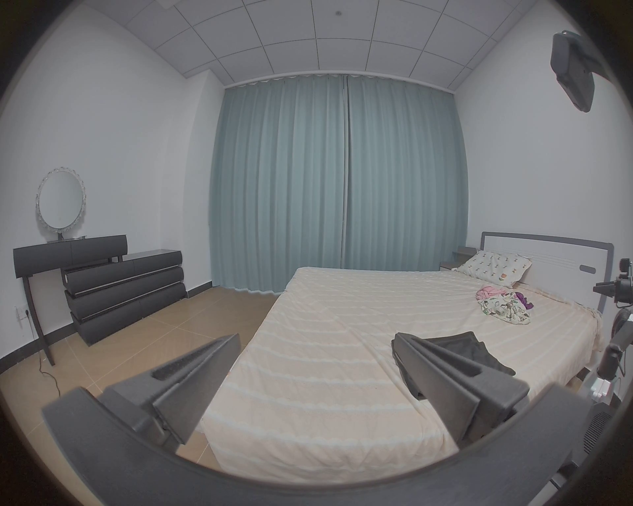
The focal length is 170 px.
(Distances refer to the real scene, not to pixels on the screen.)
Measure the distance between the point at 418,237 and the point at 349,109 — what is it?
174.8 centimetres

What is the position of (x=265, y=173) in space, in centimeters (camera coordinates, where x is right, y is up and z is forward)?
(-57.7, 94.5, 186.4)

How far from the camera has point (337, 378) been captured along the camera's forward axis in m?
0.368

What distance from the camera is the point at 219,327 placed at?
1194 mm

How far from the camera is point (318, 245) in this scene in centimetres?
192.5

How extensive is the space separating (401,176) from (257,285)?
2.163 metres

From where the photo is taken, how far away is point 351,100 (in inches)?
65.03

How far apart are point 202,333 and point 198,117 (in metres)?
2.317

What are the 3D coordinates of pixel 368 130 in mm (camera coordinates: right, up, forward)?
(633, 1447, 1695)

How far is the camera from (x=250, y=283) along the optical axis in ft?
6.793

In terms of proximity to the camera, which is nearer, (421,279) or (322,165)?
(421,279)

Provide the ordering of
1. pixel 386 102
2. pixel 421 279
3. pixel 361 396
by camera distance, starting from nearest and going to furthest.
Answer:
pixel 361 396 → pixel 421 279 → pixel 386 102

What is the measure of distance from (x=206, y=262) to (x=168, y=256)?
0.567 m

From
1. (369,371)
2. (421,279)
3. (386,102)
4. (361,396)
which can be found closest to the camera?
(361,396)

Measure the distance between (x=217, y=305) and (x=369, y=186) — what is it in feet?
6.802

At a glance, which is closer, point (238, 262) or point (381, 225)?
point (381, 225)

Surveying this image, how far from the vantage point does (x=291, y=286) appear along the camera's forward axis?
103.3 centimetres

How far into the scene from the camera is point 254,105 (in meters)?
1.734

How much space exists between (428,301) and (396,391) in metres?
0.685

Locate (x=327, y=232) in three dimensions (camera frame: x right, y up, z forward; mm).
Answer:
(137, 232, 1894)

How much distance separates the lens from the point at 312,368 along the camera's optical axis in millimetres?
403

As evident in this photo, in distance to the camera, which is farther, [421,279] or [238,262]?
[238,262]

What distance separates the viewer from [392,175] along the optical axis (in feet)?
5.724
